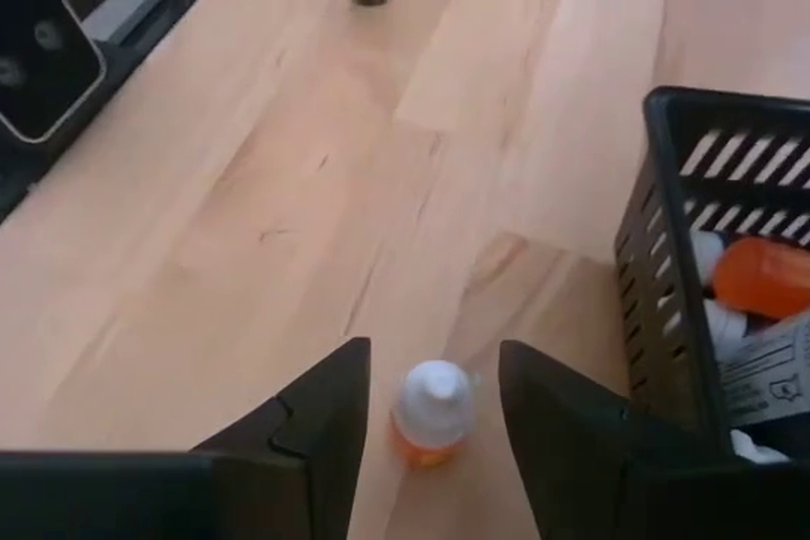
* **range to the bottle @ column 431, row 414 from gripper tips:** 18 mm
